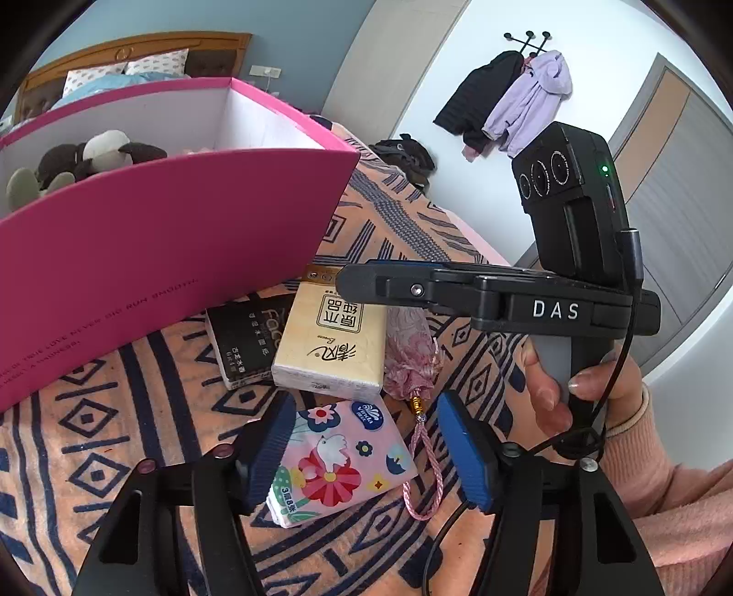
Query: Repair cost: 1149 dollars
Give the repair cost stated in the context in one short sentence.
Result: The repair cost is 1149 dollars.
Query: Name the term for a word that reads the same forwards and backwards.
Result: A palindrome
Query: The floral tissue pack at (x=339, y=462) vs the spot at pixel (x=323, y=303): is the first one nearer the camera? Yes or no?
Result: Yes
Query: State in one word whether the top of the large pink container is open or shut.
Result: Open
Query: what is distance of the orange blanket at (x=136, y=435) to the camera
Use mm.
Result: 100 millimeters
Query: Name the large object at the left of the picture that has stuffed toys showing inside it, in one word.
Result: Box
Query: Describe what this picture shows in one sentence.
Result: A gripper with blue-padded fingers points at small packets and a pink tasselled item on a patterned orange cover, beside a large pink box, while a hand holds a black device marked DAS.
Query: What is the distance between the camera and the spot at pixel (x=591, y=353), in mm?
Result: 131 millimeters
